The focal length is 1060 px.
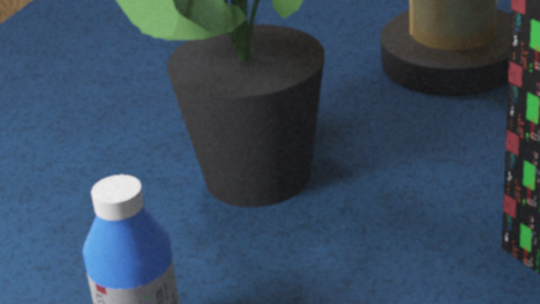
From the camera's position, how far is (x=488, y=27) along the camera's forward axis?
1003mm

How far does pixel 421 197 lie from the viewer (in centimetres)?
86.3

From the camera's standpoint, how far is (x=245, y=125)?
812 millimetres

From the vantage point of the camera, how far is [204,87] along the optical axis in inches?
31.94

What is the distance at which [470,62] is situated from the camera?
38.58 inches

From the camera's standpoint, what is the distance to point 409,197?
0.865 metres
